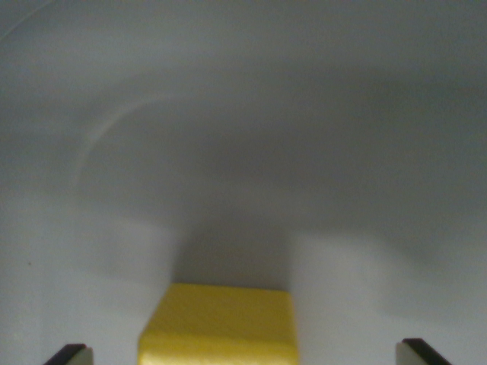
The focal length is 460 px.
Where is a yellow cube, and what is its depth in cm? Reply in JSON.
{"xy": [208, 325], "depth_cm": 13.1}
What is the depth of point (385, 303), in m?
0.168
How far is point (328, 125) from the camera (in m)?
0.160
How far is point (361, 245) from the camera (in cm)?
16.6
